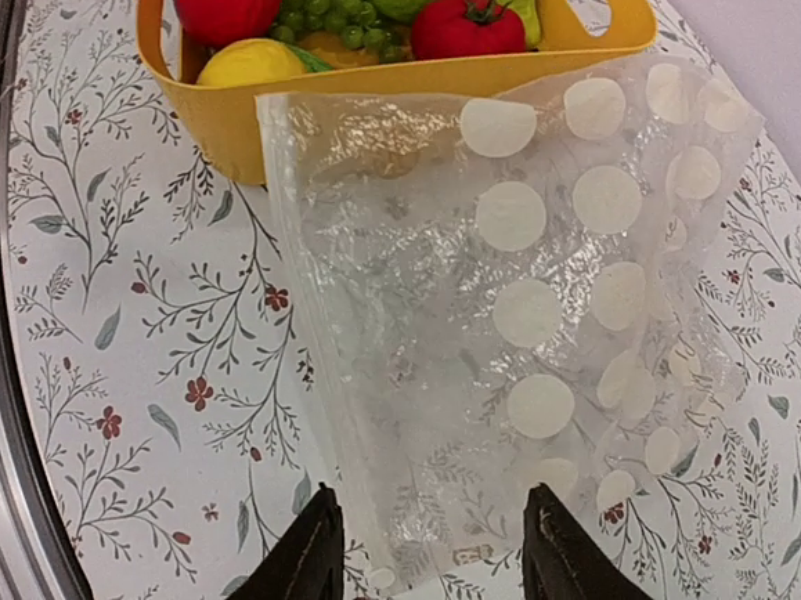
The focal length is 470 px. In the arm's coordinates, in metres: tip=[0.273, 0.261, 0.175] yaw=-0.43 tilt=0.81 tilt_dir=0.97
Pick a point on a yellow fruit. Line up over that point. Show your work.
Yellow fruit: at (251, 64)
Where the gripper would land: (381, 463)
Error right in the image ≈ -0.080 m
Error up in the image ≈ 0.202 m
Image right, in the arm's axes = (cos(yaw), sin(yaw)) = (cos(-0.43), sin(-0.43)) = (0.909, -0.417)
Image up, in the arm's axes = (-sin(yaw), cos(yaw)) = (0.417, 0.909)
Move = error right × image right + error up × image up = -0.080 × (0.909, -0.417) + 0.202 × (0.417, 0.909) = (0.012, 0.217) m
Goal = tip + move = (0.273, 0.261) + (0.012, 0.217) = (0.285, 0.478) m
Length of the move = √(0.012² + 0.217²) = 0.217 m
Already lined up (within 0.02 m)? 0.217 ≥ 0.02, so no
